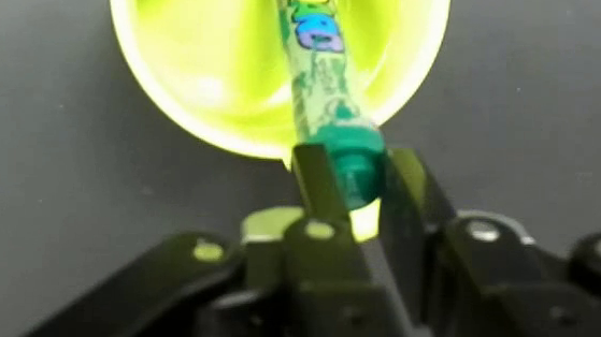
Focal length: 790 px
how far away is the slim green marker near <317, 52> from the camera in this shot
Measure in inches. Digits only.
7.8
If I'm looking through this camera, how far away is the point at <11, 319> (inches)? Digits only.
11.1
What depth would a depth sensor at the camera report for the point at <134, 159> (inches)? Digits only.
11.2
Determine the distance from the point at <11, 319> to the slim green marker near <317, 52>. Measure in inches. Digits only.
6.4
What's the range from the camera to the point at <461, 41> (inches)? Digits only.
12.1
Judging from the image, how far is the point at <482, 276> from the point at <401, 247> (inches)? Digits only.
1.5
